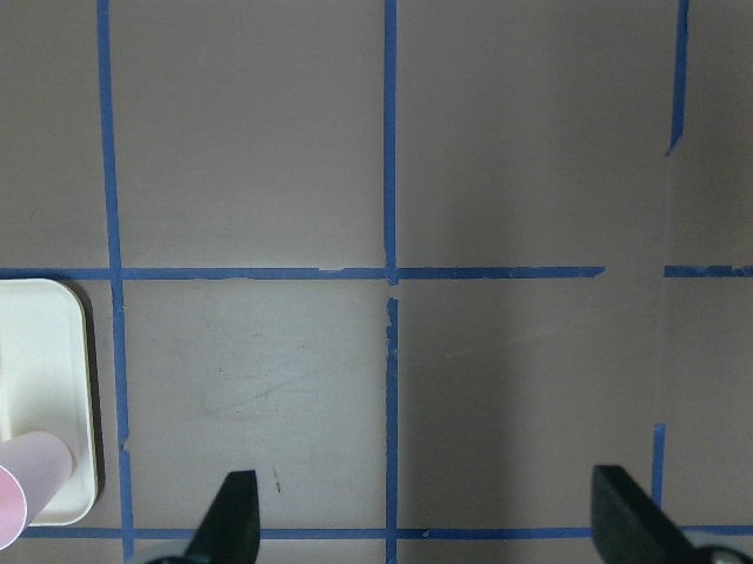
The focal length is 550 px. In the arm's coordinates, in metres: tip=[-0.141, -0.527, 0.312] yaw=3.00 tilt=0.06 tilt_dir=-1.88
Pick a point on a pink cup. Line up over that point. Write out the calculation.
Pink cup: at (35, 458)
Going straight down, the gripper lands at: (393, 329)
Gap right in the image: about -0.294 m
Gap up in the image: about -0.093 m
Image right, in the arm's axes = (cos(yaw), sin(yaw)) = (cos(3.00), sin(3.00)) = (-0.990, 0.141)
Image up, in the arm's axes = (-sin(yaw), cos(yaw)) = (-0.141, -0.990)
Move = gap right * image right + gap up * image up = -0.294 * (-0.990, 0.141) + (-0.093) * (-0.141, -0.990) = (0.304, 0.051) m
New position = tip + move = (-0.141, -0.527) + (0.304, 0.051) = (0.163, -0.476) m
Distance to move = sqrt(0.304^2 + 0.051^2) = 0.308 m
Lined up to begin with (within 0.02 m)? 0.308 >= 0.02, so no
